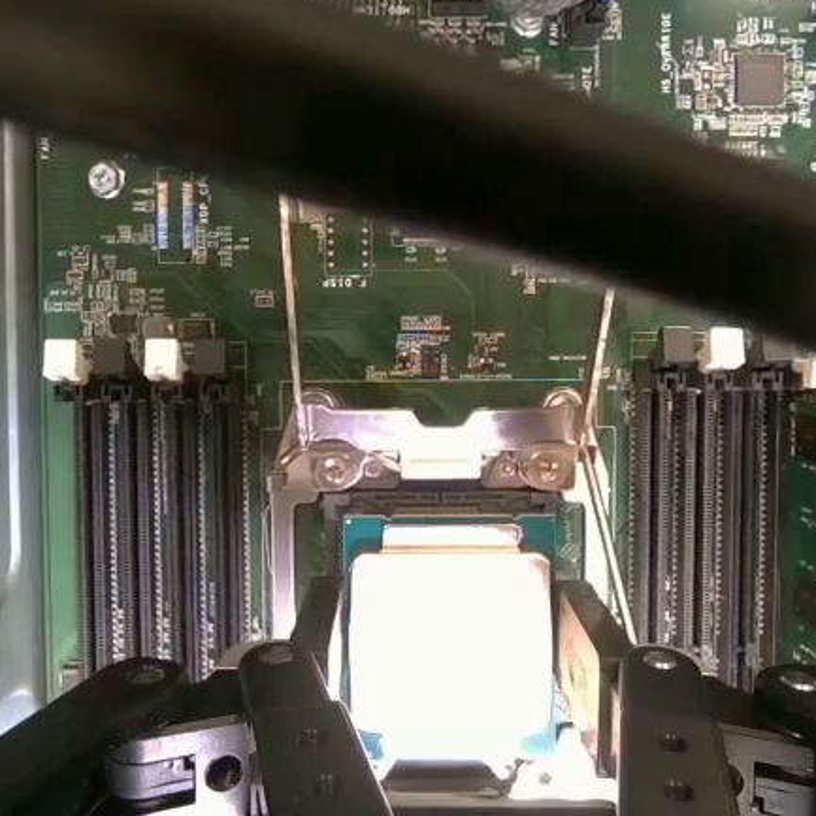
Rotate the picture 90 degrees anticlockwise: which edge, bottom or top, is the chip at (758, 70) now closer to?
top

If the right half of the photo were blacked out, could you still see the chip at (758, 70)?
no

